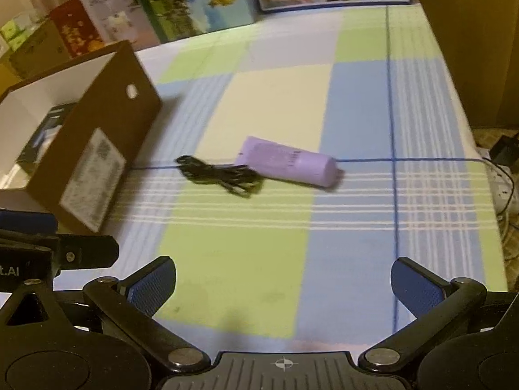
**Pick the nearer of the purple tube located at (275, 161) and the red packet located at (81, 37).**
The purple tube is closest.

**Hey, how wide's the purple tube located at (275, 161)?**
It measures about 3.2 cm.

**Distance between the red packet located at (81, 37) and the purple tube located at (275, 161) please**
Estimated: 60.7 cm.

